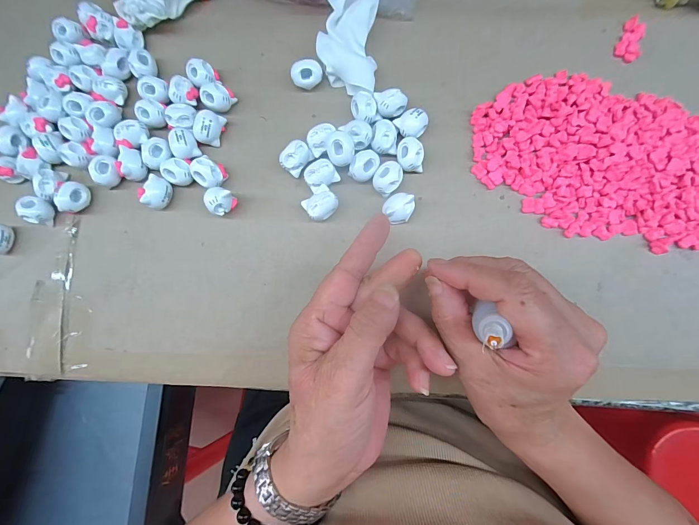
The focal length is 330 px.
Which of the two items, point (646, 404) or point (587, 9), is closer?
point (646, 404)

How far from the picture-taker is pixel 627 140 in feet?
0.803

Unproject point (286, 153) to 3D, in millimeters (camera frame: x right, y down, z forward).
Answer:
(-50, -86, 257)

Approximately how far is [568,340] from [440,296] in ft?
0.204

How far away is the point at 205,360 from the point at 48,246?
169mm

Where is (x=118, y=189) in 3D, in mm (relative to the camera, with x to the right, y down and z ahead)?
(-201, -64, 283)

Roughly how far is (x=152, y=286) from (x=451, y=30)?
13.09 inches

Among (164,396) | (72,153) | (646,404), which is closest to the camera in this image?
(646,404)

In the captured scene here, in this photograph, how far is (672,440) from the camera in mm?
453

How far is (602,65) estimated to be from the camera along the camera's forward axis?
0.884 feet

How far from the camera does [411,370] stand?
19.0 cm

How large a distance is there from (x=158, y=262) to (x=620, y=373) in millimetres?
367

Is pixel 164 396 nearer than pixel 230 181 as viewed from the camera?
No

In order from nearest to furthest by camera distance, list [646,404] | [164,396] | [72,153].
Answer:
[646,404], [72,153], [164,396]

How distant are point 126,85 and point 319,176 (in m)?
0.197

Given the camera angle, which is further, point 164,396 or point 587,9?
point 164,396

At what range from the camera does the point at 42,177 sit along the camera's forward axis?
267 mm

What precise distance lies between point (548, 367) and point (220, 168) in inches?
10.23

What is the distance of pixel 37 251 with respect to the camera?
0.909 ft

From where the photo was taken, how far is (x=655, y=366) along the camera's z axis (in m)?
0.241

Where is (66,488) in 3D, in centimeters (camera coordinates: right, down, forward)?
(-43.9, 35.1, 50.6)

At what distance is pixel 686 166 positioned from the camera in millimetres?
240

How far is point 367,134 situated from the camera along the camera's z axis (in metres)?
0.254
